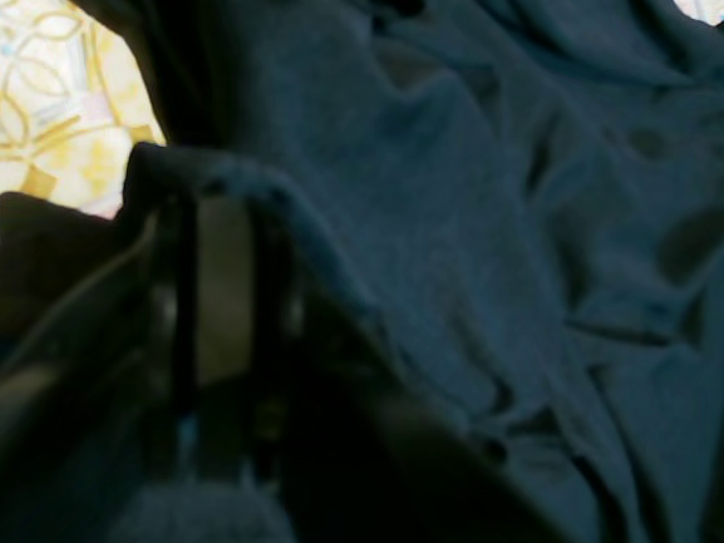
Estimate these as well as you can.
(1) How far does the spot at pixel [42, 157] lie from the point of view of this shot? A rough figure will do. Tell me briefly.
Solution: Close to 15 cm.
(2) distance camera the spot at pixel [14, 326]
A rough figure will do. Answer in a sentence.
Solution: The spot at pixel [14, 326] sits about 14 cm away.
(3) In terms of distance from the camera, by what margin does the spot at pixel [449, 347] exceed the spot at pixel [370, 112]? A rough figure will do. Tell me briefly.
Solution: 4 cm.
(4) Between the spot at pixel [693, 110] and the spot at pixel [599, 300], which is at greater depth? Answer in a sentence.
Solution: The spot at pixel [693, 110] is farther.
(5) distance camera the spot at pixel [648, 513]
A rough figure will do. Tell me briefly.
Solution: Somewhere near 32 cm.
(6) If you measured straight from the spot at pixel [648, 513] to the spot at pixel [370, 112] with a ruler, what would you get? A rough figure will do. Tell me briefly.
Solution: Looks like 23 cm.
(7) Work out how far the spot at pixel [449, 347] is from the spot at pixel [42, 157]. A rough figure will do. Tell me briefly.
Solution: Just about 14 cm.
